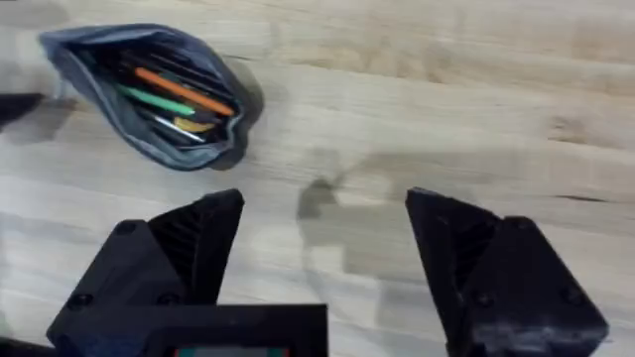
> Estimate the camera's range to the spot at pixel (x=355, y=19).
41.1 cm
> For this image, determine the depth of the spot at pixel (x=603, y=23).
38.9 cm
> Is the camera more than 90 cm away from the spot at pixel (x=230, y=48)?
No
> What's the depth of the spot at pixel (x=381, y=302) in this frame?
40.5 cm
